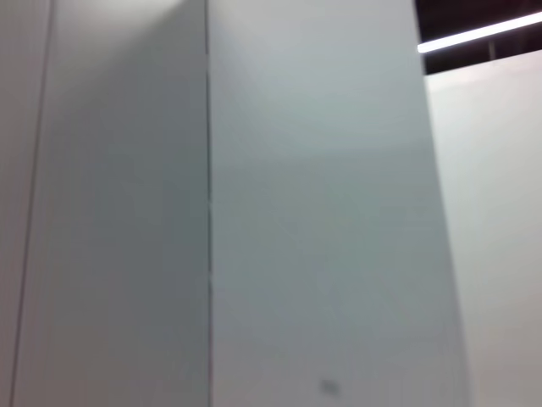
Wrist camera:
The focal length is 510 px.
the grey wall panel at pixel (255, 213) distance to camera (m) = 0.89
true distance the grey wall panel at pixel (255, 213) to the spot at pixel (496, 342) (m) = 1.86
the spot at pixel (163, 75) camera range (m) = 0.82
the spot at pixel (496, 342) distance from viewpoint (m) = 2.31
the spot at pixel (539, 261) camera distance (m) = 2.25
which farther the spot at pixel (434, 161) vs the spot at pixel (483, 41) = spot at pixel (483, 41)
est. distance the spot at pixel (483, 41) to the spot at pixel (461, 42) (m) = 0.13
